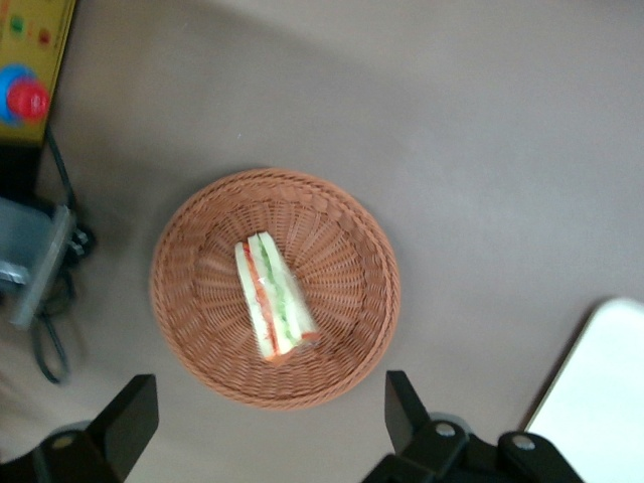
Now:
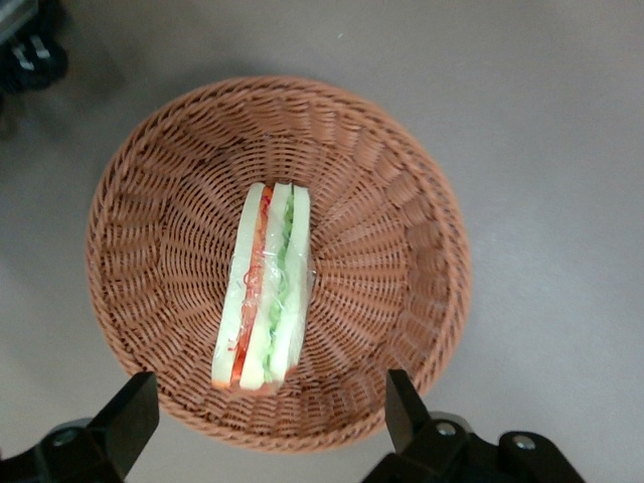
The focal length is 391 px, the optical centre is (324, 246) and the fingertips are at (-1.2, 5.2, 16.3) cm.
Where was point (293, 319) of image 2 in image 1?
[292, 305]
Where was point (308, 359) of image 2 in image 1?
[326, 331]
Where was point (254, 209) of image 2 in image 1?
[243, 259]
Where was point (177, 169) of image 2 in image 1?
[189, 260]
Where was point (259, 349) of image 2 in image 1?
[281, 331]
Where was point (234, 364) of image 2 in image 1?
[273, 345]
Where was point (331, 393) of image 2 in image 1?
[351, 344]
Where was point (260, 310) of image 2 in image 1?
[272, 311]
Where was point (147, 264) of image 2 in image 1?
[201, 326]
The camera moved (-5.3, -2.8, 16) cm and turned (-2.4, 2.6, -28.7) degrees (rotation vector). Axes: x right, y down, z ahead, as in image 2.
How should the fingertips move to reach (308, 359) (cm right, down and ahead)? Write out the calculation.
Same point in image 1: (326, 331)
Lens distortion: small
Corrected for the turn = (326, 331) rotated by (2.4, -2.6, 28.7) degrees = (272, 301)
Shift in y = 301 - 359 = -58 px
Pixels from centre = 301 - 246 = 55 px
Depth = (focal length × move down - pixels from centre × move ahead) / shift = (391 × (-2.8) - 55 × 16) / (-58) = (-1094.8 - 880) / (-58) = -1974.8 / (-58) = 34.0 cm
Right of the camera = (x - centre x) × depth / focal length = (308 - 324) × 34.0 / 391 = -1.4 cm
Down from the camera = (y - centre y) × depth / focal length = (359 - 246) × 34.0 / 391 = 9.8 cm
From the fingertips = (right, down, depth) - fingertips = (-1.4, 9.8, 34.0) - (-1.2, 5.2, 16.3) = (-0.2, 4.6, 17.7) cm
Between the fingers? no
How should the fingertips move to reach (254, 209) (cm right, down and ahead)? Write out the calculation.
Same point in image 1: (243, 259)
Lens distortion: small
Corrected for the turn = (243, 259) rotated by (2.4, -2.6, 28.7) degrees = (233, 198)
Shift in x = 233 - 254 = -21 px
Pixels from centre = 233 - 324 = -91 px
Depth = (focal length × move right - pixels from centre × move ahead) / shift = (391 × (-5.3) - (-91) × 16) / (-21) = (-2072.3 - (-1456)) / (-21) = -616.3 / (-21) = 29.3 cm
Right of the camera = (x - centre x) × depth / focal length = (254 - 324) × 29.3 / 391 = -5.2 cm
Down from the camera = (y - centre y) × depth / focal length = (209 - 246) × 29.3 / 391 = -2.8 cm
From the fingertips = (right, down, depth) - fingertips = (-5.2, -2.8, 29.3) - (-1.2, 5.2, 16.3) = (-4.0, -8.0, 13.0) cm
Between the fingers? no
